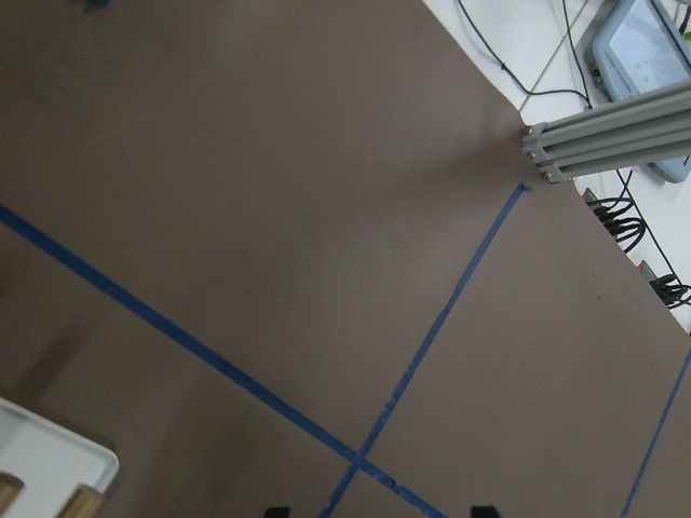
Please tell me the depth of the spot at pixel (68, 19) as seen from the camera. 35.0 centimetres
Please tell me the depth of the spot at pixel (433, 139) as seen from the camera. 50.3 centimetres
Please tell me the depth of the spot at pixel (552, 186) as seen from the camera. 58.6 centimetres
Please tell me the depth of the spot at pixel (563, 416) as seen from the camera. 58.5 centimetres
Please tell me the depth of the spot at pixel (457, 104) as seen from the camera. 51.9 centimetres
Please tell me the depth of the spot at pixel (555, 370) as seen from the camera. 58.1 centimetres
